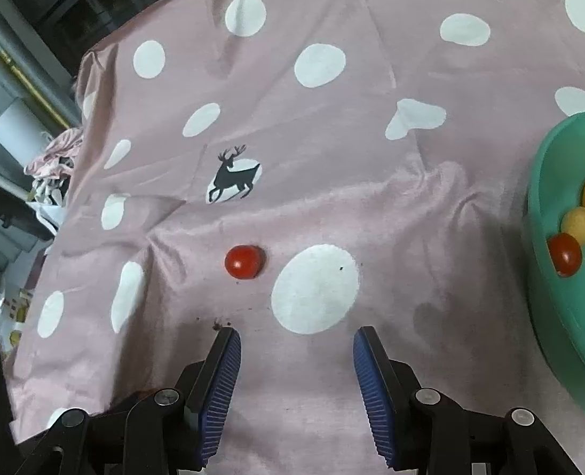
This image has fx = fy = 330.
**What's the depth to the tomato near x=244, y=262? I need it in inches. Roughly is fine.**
10

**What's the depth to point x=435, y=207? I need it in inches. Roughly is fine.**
8

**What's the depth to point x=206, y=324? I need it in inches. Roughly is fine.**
10

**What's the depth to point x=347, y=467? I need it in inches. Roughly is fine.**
6

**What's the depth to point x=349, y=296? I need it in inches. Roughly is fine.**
9

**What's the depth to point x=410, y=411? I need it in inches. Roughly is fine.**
3

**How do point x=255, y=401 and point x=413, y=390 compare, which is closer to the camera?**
point x=413, y=390

